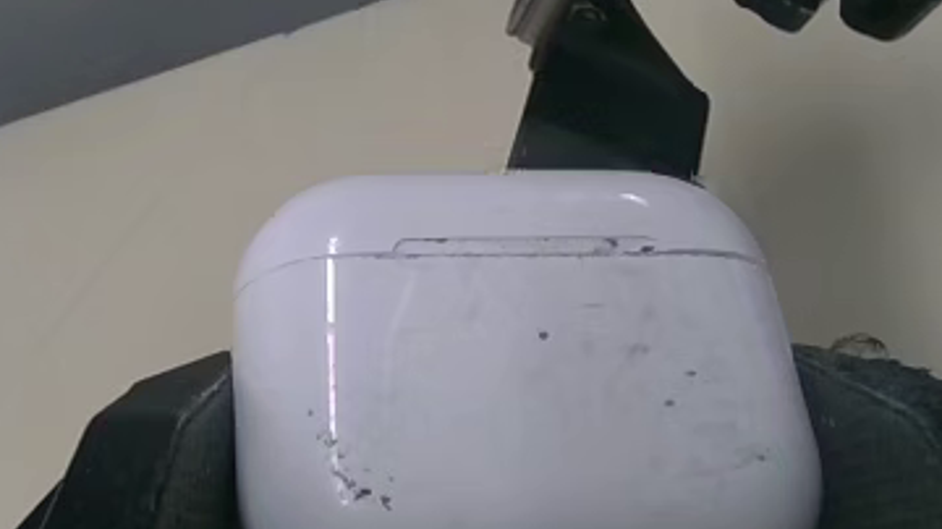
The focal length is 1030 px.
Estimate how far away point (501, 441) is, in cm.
8.2
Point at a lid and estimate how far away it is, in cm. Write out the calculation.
Location: (508, 210)
Opposite edges: (257, 234), (730, 210)
Size in the image = √((730 - 257)² + (234 - 210)²) = 474 px
Real size ≈ 4.5 cm
Depth = focal length · real size / size in the image = 1030 · 4.5 / 474 = 9.8 cm
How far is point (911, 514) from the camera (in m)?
0.073
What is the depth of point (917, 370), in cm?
8.4
